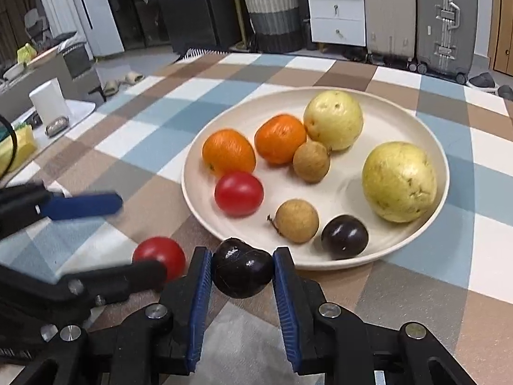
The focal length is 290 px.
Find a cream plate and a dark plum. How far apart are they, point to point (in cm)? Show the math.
Cream plate: at (428, 140), depth ≈ 19.8 cm
Dark plum: at (344, 237), depth ≈ 15.1 cm
Difference in the image plane ≈ 11.8 cm
Depth difference = 19.8 - 15.1 = 4.7 cm
Straight-line distance = sqrt(difference in the image plane^2 + depth difference^2) = sqrt(11.8^2 + 4.7^2) = 12.7 cm
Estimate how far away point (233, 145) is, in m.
0.209
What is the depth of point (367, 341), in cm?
6.2
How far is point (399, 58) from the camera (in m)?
1.466
